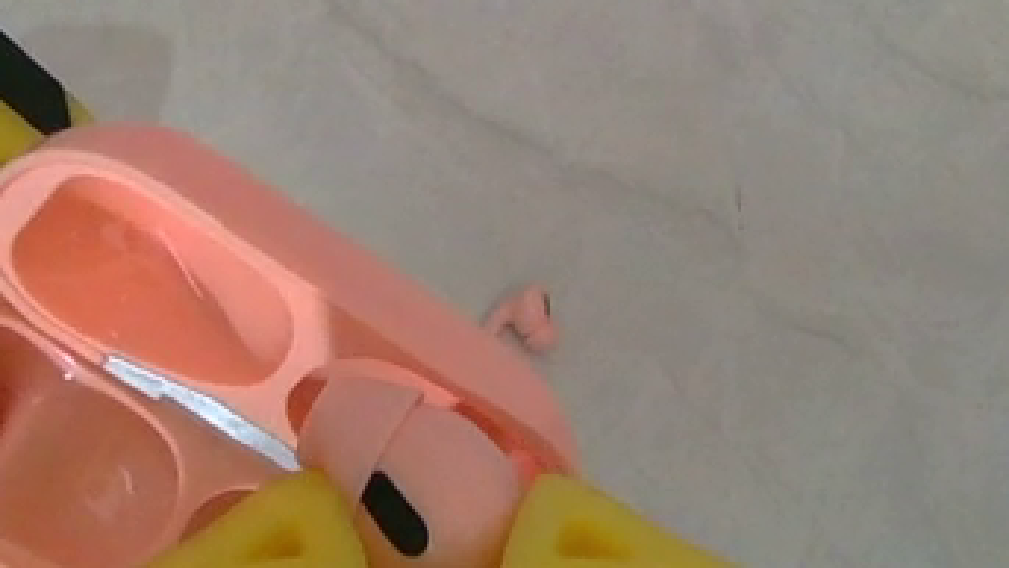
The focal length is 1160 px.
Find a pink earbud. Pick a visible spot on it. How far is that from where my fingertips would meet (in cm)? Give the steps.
Where the fingertips would meet: at (434, 555), depth ≈ 9.3 cm
Pink earbud: at (436, 504), depth ≈ 8.4 cm
Forward = object depth - fingertip depth = 8.4 - 9.3 = -0.9 cm
Right of the fingertips ≈ 0.0 cm
Down from the fingertips ≈ -0.7 cm
Distance = √(forward² + right² + down²) = √((-0.9)² + 0.0² + (-0.7)²) = 1.1 cm
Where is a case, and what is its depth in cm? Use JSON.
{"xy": [48, 410], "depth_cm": 11.1}
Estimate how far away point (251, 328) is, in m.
0.102
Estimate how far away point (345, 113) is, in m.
0.429
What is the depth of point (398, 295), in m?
0.098
